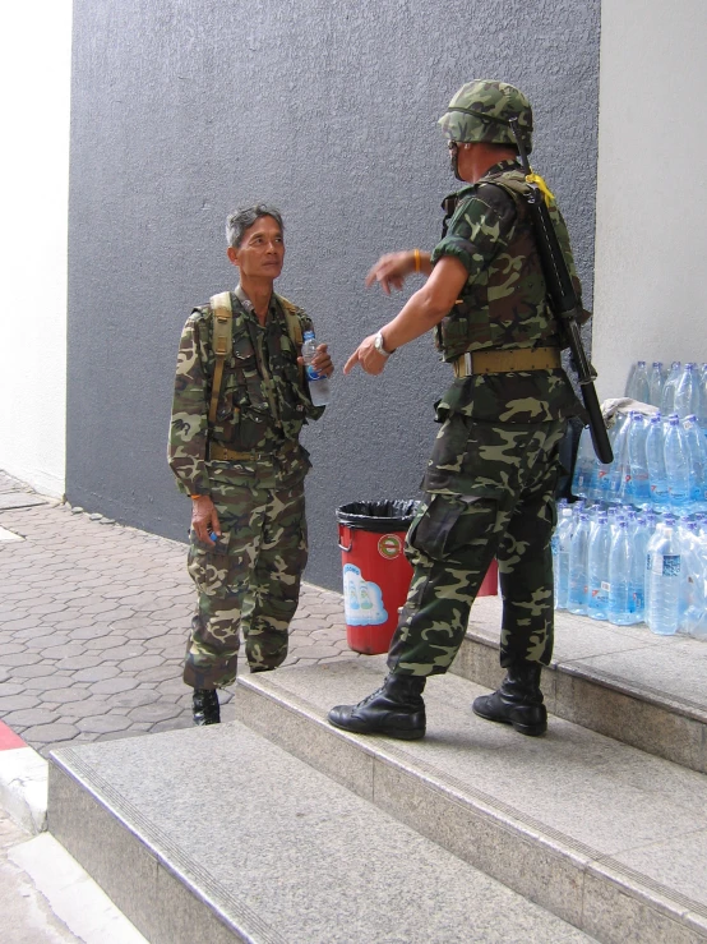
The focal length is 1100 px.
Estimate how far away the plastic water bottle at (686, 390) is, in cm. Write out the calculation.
Opposite edges: (688, 363), (684, 417)
Real size ≈ 24.9 cm
Apparent size = √((688 − 684)² + (417 − 363)²) = 54 px
Depth = focal length × real size / apparent size = 1100 × 24.9 / 54 = 507.2 cm
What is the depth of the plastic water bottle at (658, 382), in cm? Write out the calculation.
Opposite edges: (659, 362), (653, 405)
Real size ≈ 19.9 cm
Apparent size = √((659 − 653)² + (405 − 362)²) = 43 px
Depth = focal length × real size / apparent size = 1100 × 19.9 / 43 = 509.1 cm
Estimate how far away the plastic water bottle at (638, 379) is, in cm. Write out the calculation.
Opposite edges: (639, 361), (639, 401)
Real size ≈ 18.6 cm
Apparent size = 401 − 361 = 40 px
Depth = focal length × real size / apparent size = 1100 × 18.6 / 40 = 511.5 cm
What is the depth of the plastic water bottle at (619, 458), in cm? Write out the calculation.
Opposite edges: (621, 414), (613, 502)
Real size ≈ 38.6 cm
Apparent size = √((621 − 613)² + (502 − 414)²) = 88 px
Depth = focal length × real size / apparent size = 1100 × 38.6 / 88 = 482.5 cm
